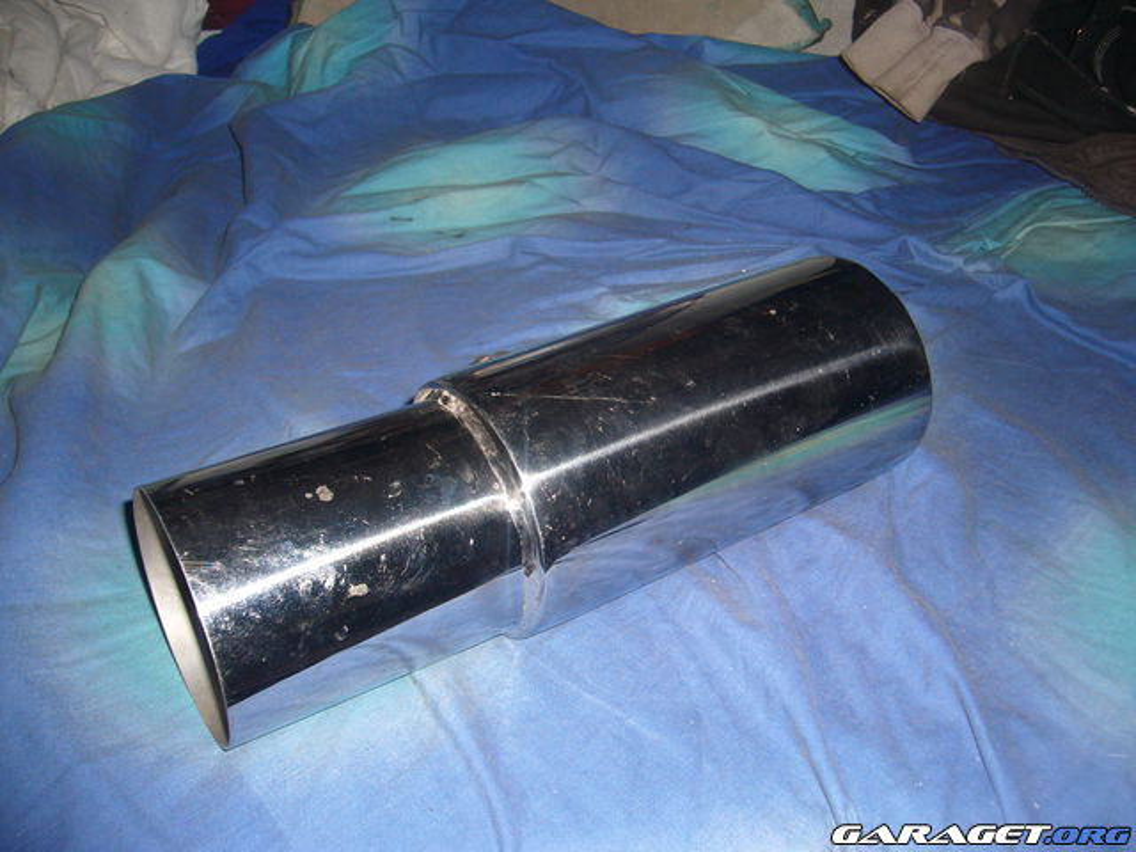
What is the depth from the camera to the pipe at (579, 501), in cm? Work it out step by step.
Edge pixels: (159, 626), (924, 346)
True span across the line of sight ≈ 35.9 cm
Apparent span = √((924 - 159)² + (626 - 346)²) = 815 px
Focal length ≈ 1150 px
Depth = focal length × true span / apparent span = 1150 × 35.9 / 815 = 50.7 cm
